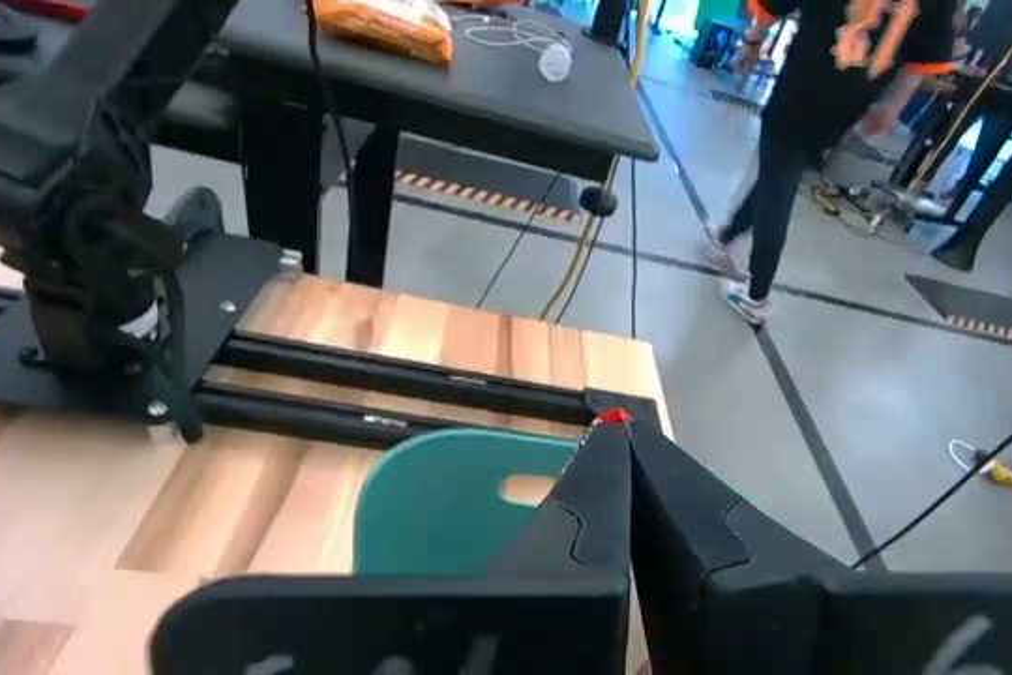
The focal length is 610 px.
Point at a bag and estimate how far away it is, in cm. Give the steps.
Position in the image: (403, 30)
Endpoints: (328, 31), (450, 31)
Size in the image = 450 − 328 = 122 px
True size ≈ 11.9 cm
Distance from the camera = focal length × true size ÷ size in the image = 610 × 11.9 ÷ 122 = 59.5 cm
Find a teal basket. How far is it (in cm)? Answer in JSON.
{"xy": [437, 522], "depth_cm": 28.8}
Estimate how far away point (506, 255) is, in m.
2.336
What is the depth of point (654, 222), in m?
2.970
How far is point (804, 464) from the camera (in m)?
1.829
